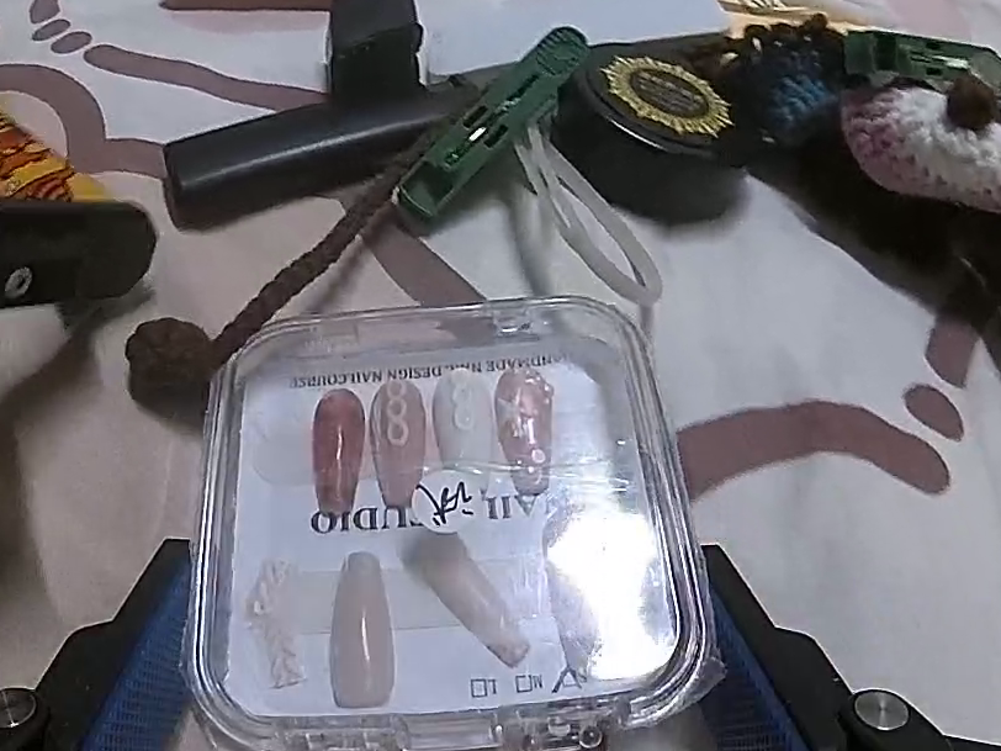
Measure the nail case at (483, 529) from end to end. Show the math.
Physical size ≈ 7.4 cm
Opposite edges: (195, 553), (688, 513)
Size in pixels = √((688 − 195)² + (553 − 513)²) = 495 px
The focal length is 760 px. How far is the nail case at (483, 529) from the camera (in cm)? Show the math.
Distance from the camera = focal length × physical size ÷ size in pixels = 760 × 7.4 ÷ 495 = 11.4 cm
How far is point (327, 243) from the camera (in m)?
0.146
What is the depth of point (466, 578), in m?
0.104
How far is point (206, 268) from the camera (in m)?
0.149
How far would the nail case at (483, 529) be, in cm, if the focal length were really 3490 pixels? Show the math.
Distance from the camera = focal length × physical size ÷ size in pixels = 3490 × 7.4 ÷ 495 = 52.2 cm
